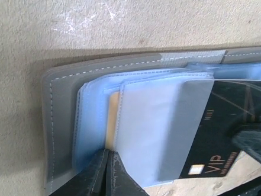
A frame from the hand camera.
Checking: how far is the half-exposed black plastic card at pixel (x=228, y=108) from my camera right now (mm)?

About 149 millimeters

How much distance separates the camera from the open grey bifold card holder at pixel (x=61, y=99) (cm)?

About 11.4 centimeters

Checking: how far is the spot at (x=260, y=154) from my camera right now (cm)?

About 15.7 centimeters

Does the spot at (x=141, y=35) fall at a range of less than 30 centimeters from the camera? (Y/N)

Y

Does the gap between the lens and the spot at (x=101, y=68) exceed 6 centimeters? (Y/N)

Y

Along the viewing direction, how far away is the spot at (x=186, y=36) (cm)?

About 13.1 centimeters

